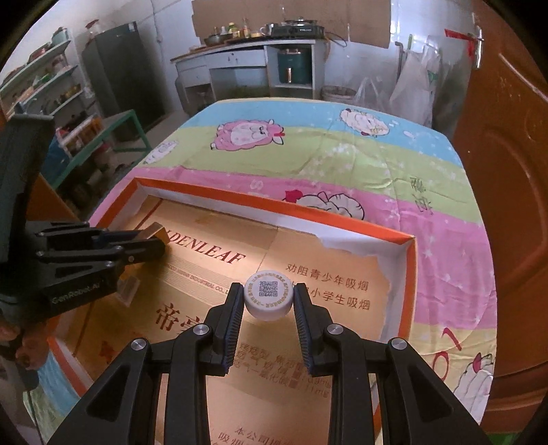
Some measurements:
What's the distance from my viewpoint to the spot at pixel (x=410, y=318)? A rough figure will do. Its depth is about 102 millimeters.
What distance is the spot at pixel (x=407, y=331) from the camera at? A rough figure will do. 98 millimeters or so.
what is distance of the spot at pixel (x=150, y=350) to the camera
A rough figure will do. 65 millimeters.
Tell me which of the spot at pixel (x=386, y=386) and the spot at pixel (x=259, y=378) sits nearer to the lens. It looks like the spot at pixel (x=386, y=386) is nearer.
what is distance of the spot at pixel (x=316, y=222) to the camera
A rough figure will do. About 162 millimeters from the camera.
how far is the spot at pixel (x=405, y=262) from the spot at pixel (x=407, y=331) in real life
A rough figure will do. Roughly 54 millimeters.
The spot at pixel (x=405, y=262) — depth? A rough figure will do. It's 133 millimeters away.
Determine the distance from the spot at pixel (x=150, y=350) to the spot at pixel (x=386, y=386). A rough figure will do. The distance is about 92 millimeters.
